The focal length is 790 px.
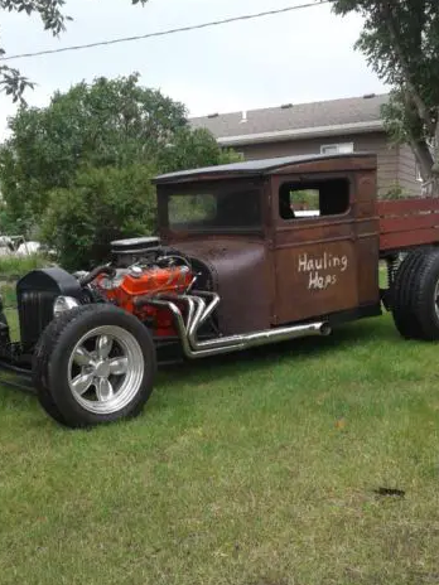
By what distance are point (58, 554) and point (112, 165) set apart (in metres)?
11.4

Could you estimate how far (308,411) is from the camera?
489cm

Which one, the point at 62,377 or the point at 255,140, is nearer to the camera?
the point at 62,377

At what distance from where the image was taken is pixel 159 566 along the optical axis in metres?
2.95

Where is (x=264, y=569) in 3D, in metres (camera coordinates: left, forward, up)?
(-0.17, 2.91, -1.03)

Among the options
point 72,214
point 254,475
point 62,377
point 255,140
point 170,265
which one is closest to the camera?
point 254,475

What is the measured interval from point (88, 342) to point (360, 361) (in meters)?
2.42

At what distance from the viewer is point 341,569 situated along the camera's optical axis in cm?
289

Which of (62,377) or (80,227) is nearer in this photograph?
(62,377)

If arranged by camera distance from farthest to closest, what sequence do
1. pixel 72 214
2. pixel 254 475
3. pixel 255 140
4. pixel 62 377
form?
pixel 255 140 > pixel 72 214 > pixel 62 377 > pixel 254 475

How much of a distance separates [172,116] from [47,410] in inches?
445

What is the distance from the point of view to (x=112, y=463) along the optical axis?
13.5ft

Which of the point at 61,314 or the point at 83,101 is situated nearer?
the point at 61,314

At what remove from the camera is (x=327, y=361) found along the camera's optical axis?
252 inches

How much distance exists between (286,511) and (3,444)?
6.32 ft

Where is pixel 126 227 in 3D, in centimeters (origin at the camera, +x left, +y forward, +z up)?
(131, 1120, 91)

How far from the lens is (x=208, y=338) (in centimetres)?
590

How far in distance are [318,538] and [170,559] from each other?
0.61 meters

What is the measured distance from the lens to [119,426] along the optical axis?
15.4 ft

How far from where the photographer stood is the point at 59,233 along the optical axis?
1148 centimetres

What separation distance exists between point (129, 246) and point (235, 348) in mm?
1196

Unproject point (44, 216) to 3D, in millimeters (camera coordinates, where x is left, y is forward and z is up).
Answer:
(2641, 12020, 1151)

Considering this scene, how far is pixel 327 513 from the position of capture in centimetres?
337
